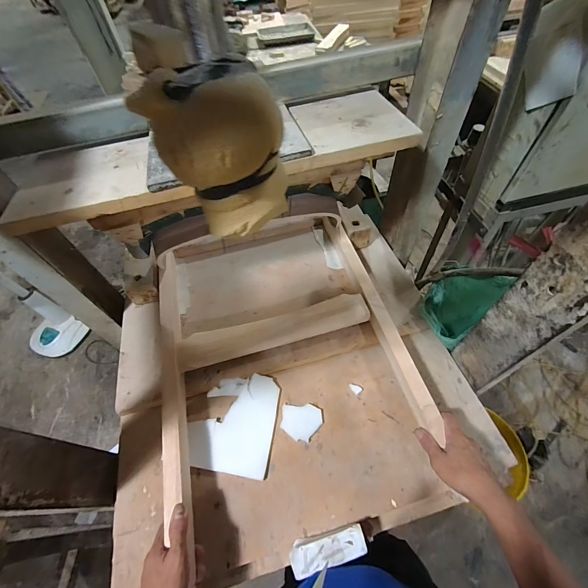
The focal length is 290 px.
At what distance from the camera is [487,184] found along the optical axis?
34.91 inches

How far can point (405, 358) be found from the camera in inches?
23.01

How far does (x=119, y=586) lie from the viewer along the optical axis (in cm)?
47.4

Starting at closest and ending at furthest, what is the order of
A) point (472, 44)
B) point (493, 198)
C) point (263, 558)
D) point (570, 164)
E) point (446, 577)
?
point (472, 44), point (263, 558), point (570, 164), point (493, 198), point (446, 577)

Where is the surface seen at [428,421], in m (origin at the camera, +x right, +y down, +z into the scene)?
(0.245, 0.232, 0.522)

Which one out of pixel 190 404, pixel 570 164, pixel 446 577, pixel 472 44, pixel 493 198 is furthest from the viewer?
pixel 446 577

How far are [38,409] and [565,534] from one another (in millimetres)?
2428

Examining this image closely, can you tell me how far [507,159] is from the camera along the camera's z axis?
79.7 cm

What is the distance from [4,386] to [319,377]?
1.895m

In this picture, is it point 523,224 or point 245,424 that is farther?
point 523,224

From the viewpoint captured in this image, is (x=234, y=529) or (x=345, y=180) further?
(x=345, y=180)

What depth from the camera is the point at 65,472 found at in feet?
1.617

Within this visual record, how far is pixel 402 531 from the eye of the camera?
1.179 metres

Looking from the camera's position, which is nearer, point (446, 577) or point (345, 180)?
point (345, 180)

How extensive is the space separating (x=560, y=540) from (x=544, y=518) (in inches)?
2.79

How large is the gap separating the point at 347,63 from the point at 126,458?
0.873 meters

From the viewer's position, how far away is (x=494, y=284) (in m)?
0.704

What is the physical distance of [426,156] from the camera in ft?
1.975

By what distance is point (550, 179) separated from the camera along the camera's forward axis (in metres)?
0.766

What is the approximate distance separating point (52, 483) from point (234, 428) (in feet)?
0.973

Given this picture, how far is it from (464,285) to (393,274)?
198mm

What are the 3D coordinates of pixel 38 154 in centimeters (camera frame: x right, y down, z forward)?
(-47.2, -25.8, 53.2)

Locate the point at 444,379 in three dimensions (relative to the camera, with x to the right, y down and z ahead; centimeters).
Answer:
(33.7, 19.0, 64.3)
